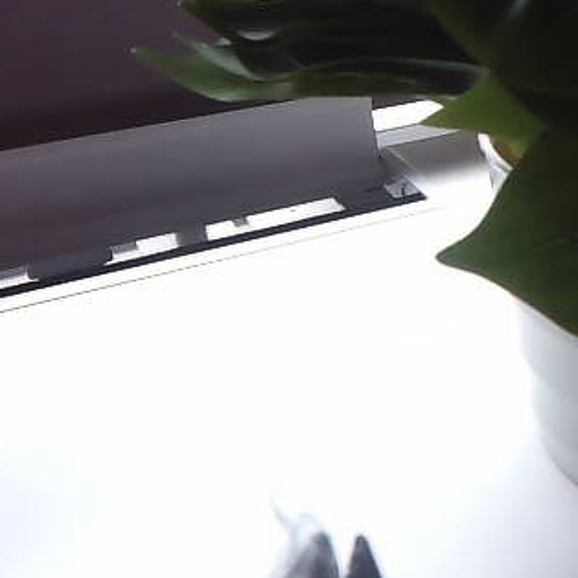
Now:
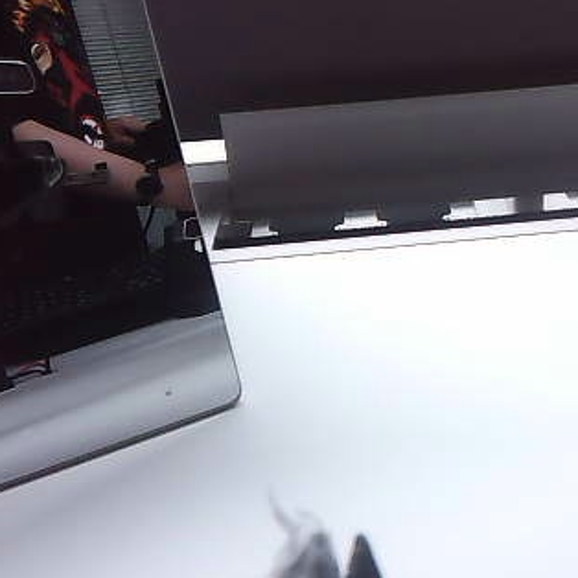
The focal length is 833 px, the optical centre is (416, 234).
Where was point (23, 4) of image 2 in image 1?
out of view
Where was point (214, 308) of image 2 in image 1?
out of view
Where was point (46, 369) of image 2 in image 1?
out of view
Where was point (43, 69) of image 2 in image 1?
out of view
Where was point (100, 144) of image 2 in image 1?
out of view
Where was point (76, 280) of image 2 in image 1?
out of view
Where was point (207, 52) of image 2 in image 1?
out of view
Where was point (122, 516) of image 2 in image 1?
out of view
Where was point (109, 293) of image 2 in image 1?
out of view
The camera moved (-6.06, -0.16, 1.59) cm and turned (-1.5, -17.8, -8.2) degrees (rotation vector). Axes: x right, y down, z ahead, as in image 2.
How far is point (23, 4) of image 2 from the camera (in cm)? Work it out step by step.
Same point in image 1: out of view, so can't triangulate
Estimated depth ~ 30.8 cm
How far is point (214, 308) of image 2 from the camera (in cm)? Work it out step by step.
Same point in image 1: out of view, so can't triangulate
Estimated depth ~ 37.1 cm
